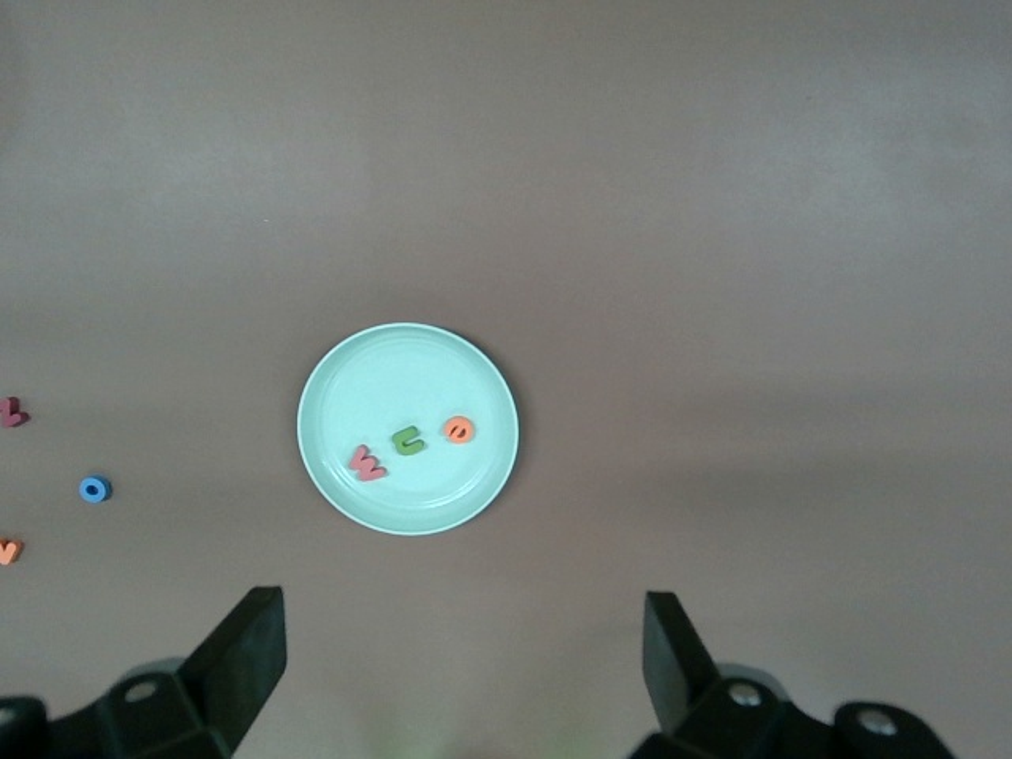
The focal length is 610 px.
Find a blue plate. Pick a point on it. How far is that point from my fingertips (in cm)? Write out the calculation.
Where the fingertips would meet: at (469, 604), depth ~ 16.4 cm
Blue plate: at (396, 378), depth ~ 56.2 cm
Forward = object depth - fingertip depth = 56.2 - 16.4 = 39.8 cm
Right of the fingertips ~ -9.4 cm
Down from the fingertips ~ -6.3 cm
Total distance = sqrt(forward**2 + right**2 + down**2) = sqrt(39.8**2 + (-9.4)**2 + (-6.3)**2) = 41.4 cm
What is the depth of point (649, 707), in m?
0.637
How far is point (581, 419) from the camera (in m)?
0.573
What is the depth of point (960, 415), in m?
0.571
